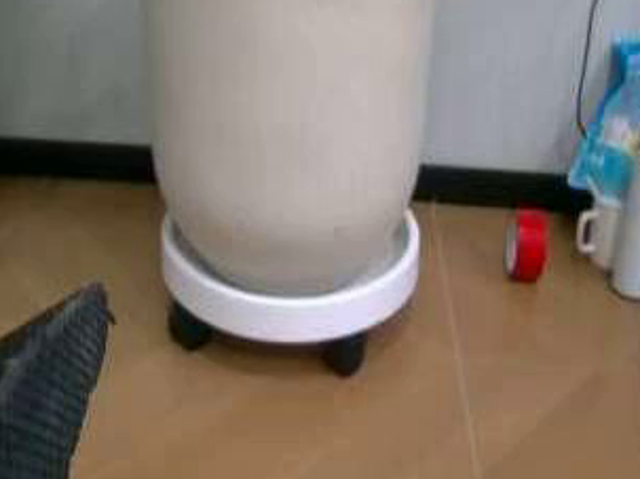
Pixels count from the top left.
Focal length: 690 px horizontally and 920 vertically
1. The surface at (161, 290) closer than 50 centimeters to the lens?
No
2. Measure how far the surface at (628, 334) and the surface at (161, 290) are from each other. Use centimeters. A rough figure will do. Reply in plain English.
The surface at (628, 334) and the surface at (161, 290) are 76 centimeters apart.
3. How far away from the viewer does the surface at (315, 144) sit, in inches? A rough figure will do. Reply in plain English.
The depth of the surface at (315, 144) is 32 inches.
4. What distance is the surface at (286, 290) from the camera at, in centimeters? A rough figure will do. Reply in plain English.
The camera is separated from the surface at (286, 290) by 91 centimeters.
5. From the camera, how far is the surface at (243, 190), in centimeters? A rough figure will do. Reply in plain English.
The estimated depth of the surface at (243, 190) from the camera is 84 centimeters.
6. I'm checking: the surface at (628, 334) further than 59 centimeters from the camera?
Yes
